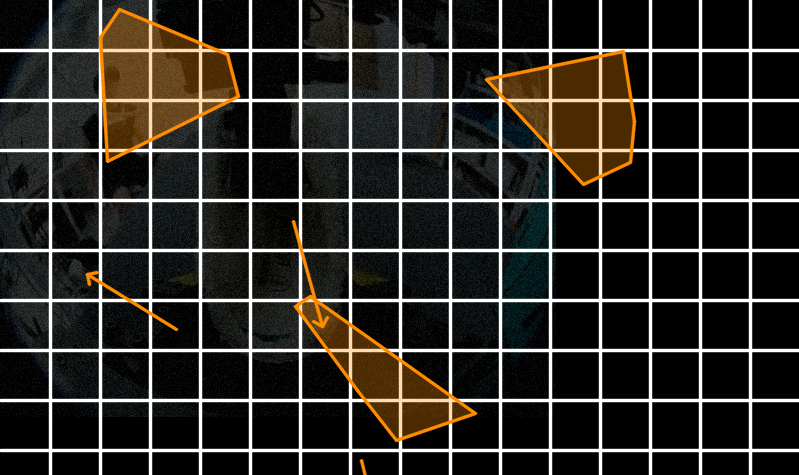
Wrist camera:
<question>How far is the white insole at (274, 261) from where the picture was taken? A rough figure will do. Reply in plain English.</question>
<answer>The camera is 11 cm from the white insole at (274, 261).</answer>
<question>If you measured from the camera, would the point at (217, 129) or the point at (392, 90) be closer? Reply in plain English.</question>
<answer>That's the point at (217, 129).</answer>
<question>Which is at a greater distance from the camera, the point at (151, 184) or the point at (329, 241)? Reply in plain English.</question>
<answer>The point at (151, 184) lies farther out.</answer>
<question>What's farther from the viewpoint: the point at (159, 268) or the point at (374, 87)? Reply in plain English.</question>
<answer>The point at (374, 87) sits farther back.</answer>
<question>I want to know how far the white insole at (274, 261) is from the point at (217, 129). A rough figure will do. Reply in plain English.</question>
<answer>Straight line: 8 cm.</answer>
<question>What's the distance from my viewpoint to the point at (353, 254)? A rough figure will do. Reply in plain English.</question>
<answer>Approximately 14 cm.</answer>
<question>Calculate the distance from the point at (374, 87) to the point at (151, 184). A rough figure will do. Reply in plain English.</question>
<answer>Best guess: 177 cm.</answer>
